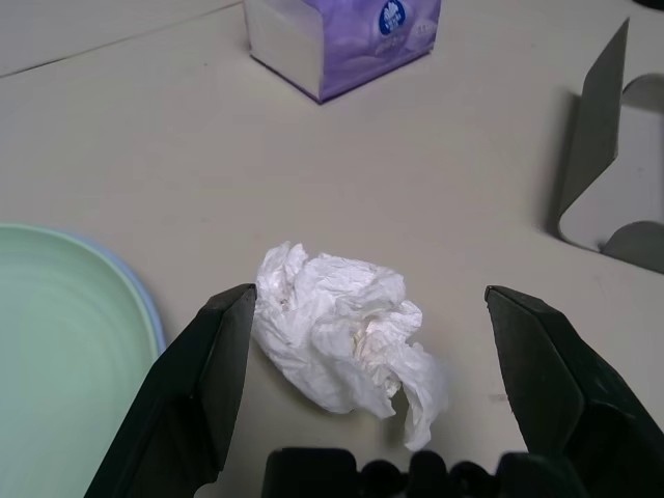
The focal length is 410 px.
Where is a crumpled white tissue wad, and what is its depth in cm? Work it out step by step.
Pixel: (349, 338)
Edge pixels: (319, 404), (386, 267)
Apparent size = √((386 - 319)² + (404 - 267)²) = 153 px
True size ≈ 5.7 cm
Distance = focal length × true size / apparent size = 410 × 5.7 / 153 = 15.3 cm
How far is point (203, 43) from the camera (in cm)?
33.5
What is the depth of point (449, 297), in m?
0.193
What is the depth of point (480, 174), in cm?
24.4
